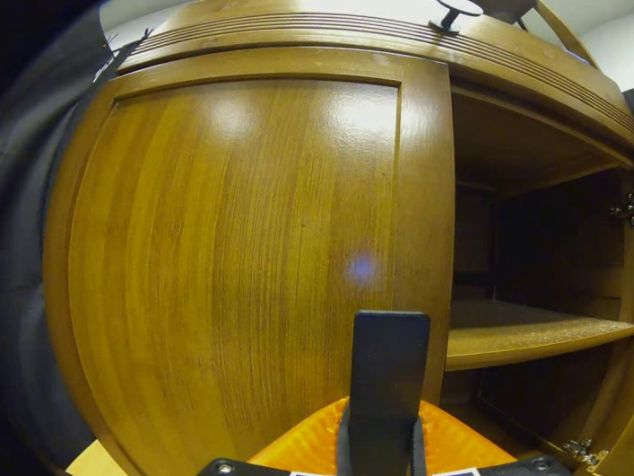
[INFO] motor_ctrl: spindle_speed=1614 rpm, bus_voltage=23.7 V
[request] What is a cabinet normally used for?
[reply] Storing things
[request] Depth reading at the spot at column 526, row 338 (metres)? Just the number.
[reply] 0.172
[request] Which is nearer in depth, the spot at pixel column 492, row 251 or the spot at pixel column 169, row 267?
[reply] spot at pixel column 169, row 267
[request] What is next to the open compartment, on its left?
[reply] A closed wooden door panel is to the left of the open compartment.
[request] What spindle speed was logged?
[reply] 1614 rpm
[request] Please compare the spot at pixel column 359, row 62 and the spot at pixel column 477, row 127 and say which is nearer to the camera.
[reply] spot at pixel column 359, row 62
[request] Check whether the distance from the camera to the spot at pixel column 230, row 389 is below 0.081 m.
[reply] no
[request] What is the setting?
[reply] In front of a wooden cabinet
